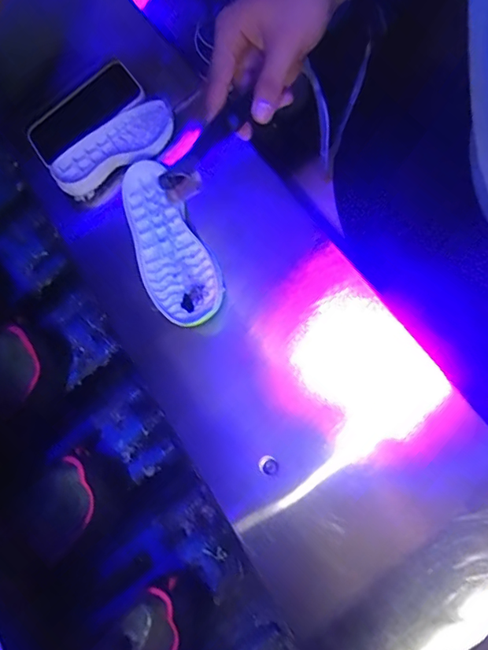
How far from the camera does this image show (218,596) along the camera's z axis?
1.650ft

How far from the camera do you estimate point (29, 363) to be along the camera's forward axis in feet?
1.841

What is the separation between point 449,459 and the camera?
0.646m

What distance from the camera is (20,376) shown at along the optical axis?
1.830ft

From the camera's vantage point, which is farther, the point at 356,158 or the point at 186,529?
the point at 356,158

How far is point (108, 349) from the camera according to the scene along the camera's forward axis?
0.608 meters

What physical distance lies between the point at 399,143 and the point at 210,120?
0.387m

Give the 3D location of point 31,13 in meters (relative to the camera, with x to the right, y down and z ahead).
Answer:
(-0.277, -0.404, 0.662)

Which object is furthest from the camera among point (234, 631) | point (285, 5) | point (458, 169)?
point (458, 169)

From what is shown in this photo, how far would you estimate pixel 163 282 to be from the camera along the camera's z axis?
553 millimetres

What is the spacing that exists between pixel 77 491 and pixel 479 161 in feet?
1.603

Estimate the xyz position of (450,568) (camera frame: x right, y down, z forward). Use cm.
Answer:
(23.4, 27.6, 57.7)

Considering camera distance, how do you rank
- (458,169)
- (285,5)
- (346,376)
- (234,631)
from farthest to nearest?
(346,376) → (458,169) → (234,631) → (285,5)

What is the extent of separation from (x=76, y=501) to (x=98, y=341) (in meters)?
0.192

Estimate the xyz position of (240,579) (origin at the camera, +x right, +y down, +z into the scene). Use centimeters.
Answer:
(-0.4, 25.3, 50.5)

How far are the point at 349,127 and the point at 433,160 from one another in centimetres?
12.3

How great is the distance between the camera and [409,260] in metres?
0.720

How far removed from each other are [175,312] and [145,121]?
25.0cm

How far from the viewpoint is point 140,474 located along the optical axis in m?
0.564

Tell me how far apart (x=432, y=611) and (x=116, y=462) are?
0.388 meters

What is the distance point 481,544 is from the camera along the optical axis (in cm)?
57.4

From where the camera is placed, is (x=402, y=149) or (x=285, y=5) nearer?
(x=285, y=5)

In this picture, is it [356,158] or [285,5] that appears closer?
[285,5]
